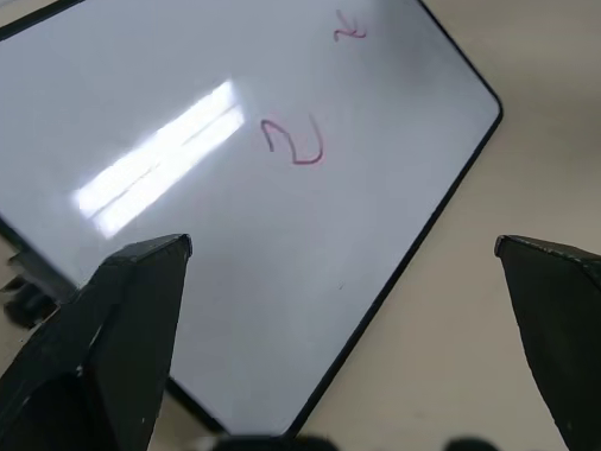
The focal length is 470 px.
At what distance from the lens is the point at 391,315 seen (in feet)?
0.79

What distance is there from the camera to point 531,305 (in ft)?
0.29

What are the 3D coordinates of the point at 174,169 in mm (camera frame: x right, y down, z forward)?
(-55, -25, 206)

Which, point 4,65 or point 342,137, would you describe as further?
point 342,137

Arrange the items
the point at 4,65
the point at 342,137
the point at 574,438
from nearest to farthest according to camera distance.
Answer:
the point at 574,438 → the point at 4,65 → the point at 342,137

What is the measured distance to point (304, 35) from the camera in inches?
10.08

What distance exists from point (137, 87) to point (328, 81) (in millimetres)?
103

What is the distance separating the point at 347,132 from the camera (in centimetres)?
25.5

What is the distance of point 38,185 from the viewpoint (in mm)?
178

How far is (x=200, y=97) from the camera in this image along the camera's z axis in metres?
0.22

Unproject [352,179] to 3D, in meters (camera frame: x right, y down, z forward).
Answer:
(0.028, -0.025, 0.250)

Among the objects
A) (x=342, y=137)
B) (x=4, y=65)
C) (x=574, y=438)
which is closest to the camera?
(x=574, y=438)

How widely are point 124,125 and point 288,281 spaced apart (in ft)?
0.33

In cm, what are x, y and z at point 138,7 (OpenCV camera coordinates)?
(-7.4, -10.0, 21.1)

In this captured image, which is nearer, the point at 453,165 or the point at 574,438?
the point at 574,438

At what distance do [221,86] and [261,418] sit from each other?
0.15 m

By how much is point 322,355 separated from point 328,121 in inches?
4.75

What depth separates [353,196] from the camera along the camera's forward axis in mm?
248

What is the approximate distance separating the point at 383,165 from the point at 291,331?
0.350ft

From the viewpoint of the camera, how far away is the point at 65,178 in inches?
7.21

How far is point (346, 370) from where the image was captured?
225 mm

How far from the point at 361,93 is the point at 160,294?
0.21m

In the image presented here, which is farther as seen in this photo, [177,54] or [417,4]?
[417,4]
